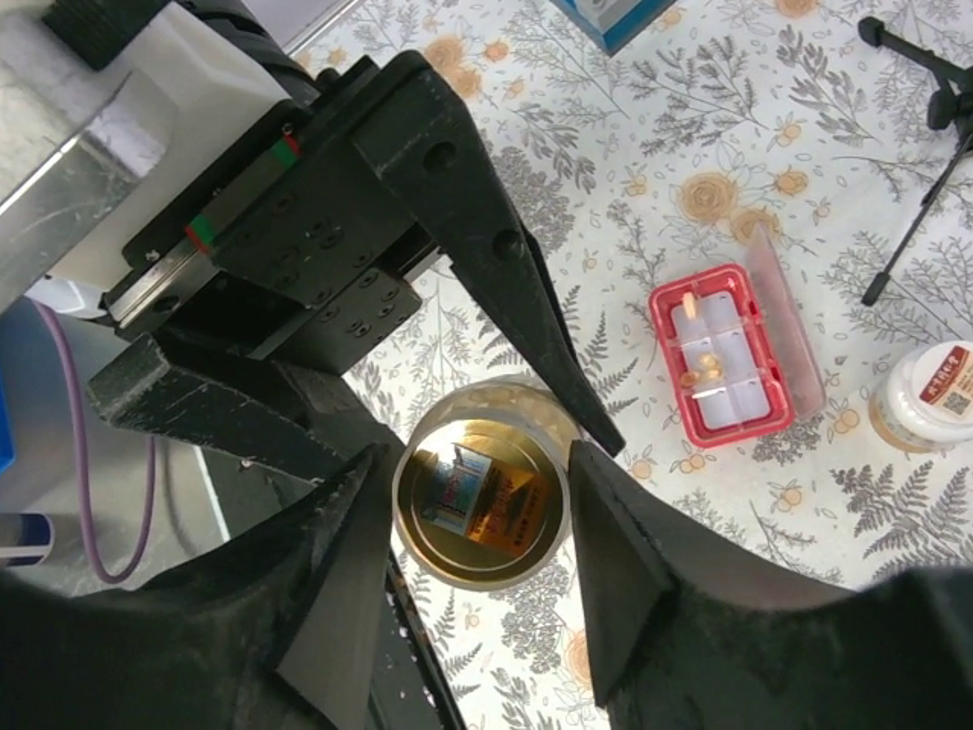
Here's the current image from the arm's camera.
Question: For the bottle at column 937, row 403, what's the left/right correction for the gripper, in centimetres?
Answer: right by 20.9 centimetres

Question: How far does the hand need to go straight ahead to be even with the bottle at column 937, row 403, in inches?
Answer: around 3.9 inches

